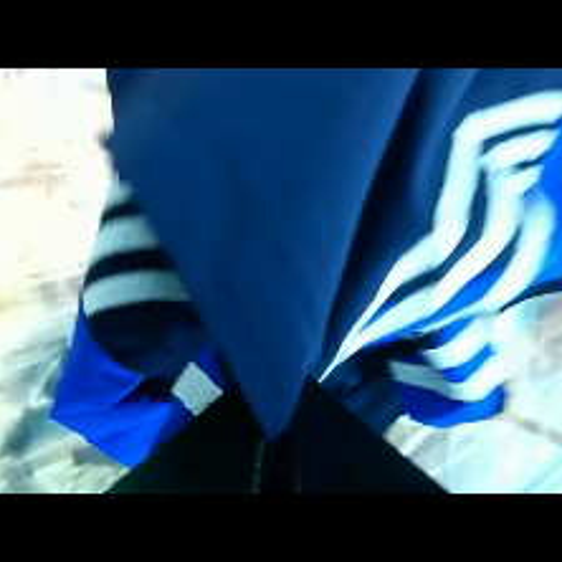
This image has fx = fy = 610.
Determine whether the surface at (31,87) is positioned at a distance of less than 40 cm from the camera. Yes.
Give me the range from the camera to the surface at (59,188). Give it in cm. Approx. 21 cm.
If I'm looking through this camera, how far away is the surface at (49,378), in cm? Approx. 22 cm.
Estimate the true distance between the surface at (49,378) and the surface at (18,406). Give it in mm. Approx. 14 mm.
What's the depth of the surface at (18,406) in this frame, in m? Approx. 0.22 m.
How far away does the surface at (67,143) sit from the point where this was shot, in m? Approx. 0.21 m.
